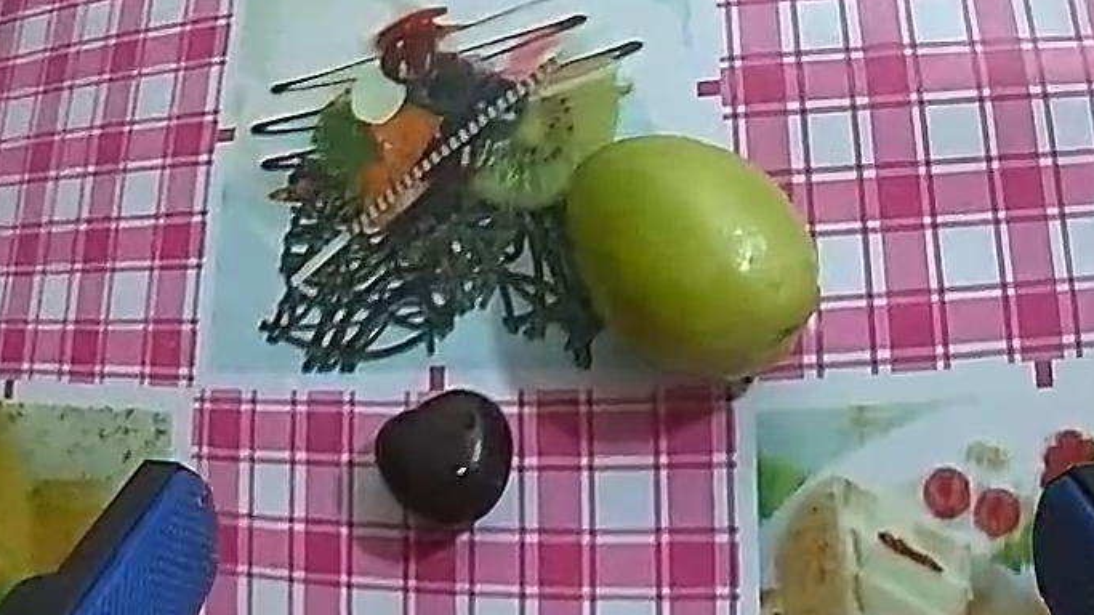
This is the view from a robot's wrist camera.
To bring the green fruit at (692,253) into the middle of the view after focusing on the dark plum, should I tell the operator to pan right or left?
Right.

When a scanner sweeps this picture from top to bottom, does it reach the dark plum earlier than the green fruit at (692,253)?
No.

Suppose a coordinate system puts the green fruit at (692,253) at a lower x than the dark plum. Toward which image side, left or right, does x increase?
Left.

